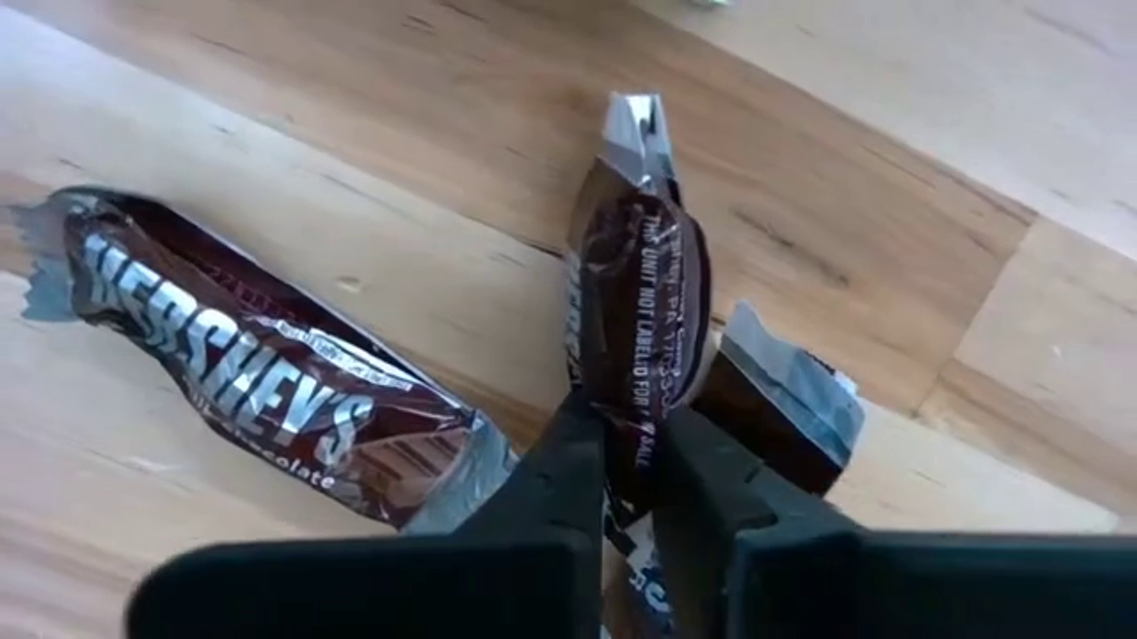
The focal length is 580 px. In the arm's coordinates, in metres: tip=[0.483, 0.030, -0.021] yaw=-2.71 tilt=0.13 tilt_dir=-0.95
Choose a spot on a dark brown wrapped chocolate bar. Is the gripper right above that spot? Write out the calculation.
Dark brown wrapped chocolate bar: at (635, 304)
Going straight down, the gripper lands at: (630, 402)
Offset right in the image ≈ -0.002 m
Offset up in the image ≈ 0.025 m
Image right, in the arm's axes = (cos(yaw), sin(yaw)) = (cos(-2.71), sin(-2.71)) = (-0.908, -0.418)
Image up, in the arm's axes = (-sin(yaw), cos(yaw)) = (0.418, -0.908)
Move = offset right × image right + offset up × image up = -0.002 × (-0.908, -0.418) + 0.025 × (0.418, -0.908) = (0.012, -0.022) m
New position = tip + move = (0.483, 0.030) + (0.012, -0.022) = (0.495, 0.008) m
Distance to move = √(0.012² + (-0.022)²) = 0.025 m
Lined up (within 0.02 m)? 0.025 ≥ 0.02, so no
